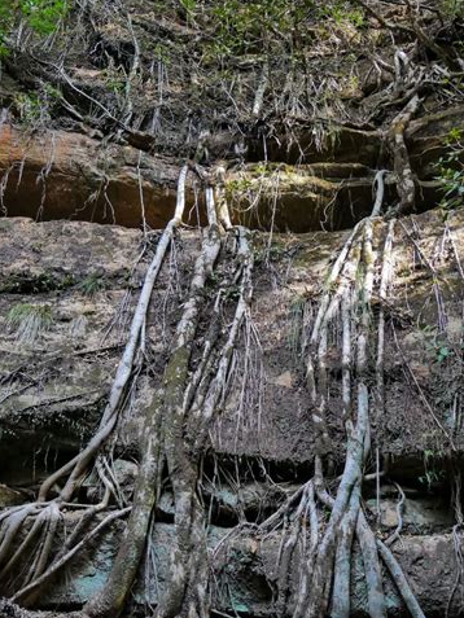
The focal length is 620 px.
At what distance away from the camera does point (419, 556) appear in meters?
3.07

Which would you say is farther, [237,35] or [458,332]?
[237,35]

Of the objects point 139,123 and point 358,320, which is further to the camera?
point 139,123

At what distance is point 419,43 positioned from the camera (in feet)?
20.6

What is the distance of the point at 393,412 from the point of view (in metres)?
3.66

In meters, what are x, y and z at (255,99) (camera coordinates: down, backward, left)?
(-2.19, -6.43, -0.25)

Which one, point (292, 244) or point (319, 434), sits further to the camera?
point (292, 244)

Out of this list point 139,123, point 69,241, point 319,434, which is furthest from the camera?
point 139,123

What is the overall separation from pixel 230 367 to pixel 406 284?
141 cm

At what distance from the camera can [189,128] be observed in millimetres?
6392

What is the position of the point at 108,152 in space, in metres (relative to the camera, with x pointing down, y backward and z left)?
(-1.49, -5.81, 1.18)

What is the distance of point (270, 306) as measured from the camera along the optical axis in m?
4.62

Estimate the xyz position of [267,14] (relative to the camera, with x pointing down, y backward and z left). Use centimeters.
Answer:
(-272, -568, -33)

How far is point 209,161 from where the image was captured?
20.2 feet

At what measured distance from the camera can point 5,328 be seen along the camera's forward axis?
14.6ft

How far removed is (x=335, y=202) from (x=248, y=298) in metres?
1.70

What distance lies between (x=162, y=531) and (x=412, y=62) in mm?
5312

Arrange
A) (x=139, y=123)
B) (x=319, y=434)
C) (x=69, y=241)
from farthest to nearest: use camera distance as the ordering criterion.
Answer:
(x=139, y=123) > (x=69, y=241) > (x=319, y=434)

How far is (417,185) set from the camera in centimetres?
538

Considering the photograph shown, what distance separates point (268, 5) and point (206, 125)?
5.26 ft

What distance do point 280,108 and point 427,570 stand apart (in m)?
4.64

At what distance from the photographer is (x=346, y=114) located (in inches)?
246

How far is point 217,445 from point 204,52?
5052 mm
